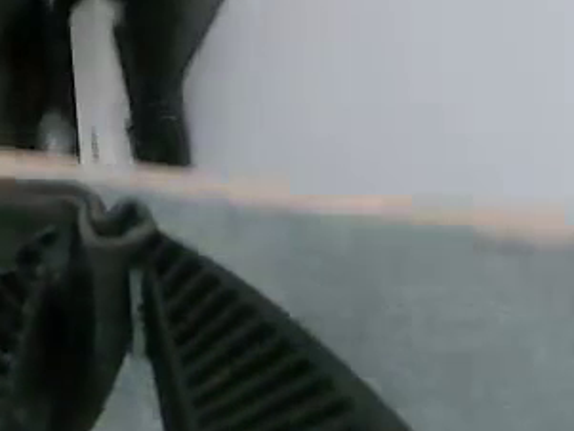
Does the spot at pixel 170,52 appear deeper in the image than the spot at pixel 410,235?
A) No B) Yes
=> B
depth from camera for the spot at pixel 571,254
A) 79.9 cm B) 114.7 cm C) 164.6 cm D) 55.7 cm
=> D
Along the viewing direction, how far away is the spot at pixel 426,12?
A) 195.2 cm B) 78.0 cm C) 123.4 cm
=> B
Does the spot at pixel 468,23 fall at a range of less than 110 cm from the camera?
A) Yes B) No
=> A
